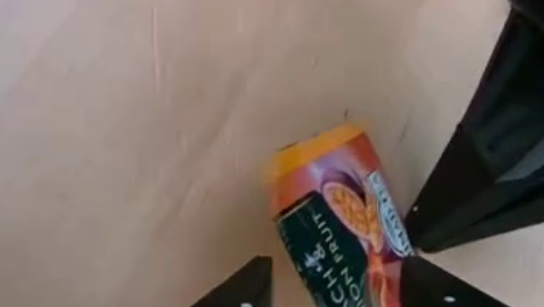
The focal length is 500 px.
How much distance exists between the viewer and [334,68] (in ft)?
0.535

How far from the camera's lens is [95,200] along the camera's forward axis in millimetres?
114

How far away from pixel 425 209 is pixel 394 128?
30 millimetres

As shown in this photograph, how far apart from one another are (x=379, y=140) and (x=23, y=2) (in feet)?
0.358

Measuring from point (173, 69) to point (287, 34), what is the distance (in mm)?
41

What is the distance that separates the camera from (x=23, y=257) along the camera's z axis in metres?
0.103

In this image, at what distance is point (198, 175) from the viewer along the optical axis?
0.422 feet

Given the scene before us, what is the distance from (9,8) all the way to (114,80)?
0.088 feet

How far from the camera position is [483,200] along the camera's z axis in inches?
5.71

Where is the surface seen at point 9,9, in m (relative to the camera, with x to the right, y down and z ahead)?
(-0.059, -0.032, 0.115)

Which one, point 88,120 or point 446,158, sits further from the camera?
point 446,158

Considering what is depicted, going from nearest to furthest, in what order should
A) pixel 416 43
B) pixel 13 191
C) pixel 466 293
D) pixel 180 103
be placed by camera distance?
1. pixel 466 293
2. pixel 13 191
3. pixel 180 103
4. pixel 416 43

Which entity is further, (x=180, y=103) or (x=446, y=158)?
(x=446, y=158)

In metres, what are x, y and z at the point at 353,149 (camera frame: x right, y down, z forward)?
(0.023, -0.001, 0.140)

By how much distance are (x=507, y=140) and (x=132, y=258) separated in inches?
4.12

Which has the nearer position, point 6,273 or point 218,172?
point 6,273

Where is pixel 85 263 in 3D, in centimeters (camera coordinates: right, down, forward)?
(-4.2, 2.5, 10.9)

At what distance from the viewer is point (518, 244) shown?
0.192 m

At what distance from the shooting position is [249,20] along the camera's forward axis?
0.150m

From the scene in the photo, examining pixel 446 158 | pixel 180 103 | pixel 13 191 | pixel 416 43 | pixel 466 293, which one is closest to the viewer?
pixel 466 293

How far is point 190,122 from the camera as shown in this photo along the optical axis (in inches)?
5.18

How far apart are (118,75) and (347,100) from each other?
0.073m

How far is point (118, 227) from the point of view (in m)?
0.115
